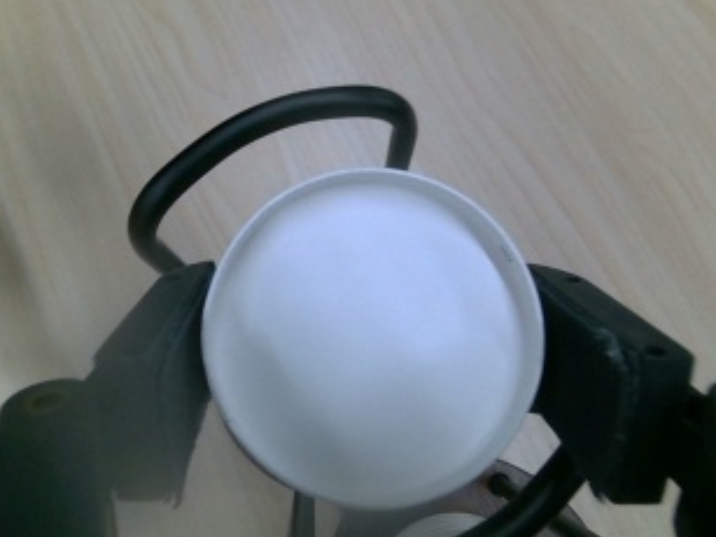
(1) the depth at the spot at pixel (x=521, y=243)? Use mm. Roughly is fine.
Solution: around 233 mm
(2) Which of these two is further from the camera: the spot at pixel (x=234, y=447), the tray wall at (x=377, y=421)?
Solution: I'd need a view that shows the tray wall, and this one doesn't.
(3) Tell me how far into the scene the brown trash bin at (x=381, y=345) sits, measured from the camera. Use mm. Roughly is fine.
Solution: I can't answer that: there isn't a brown trash bin in the photo.
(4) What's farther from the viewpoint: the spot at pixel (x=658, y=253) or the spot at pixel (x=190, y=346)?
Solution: the spot at pixel (x=658, y=253)
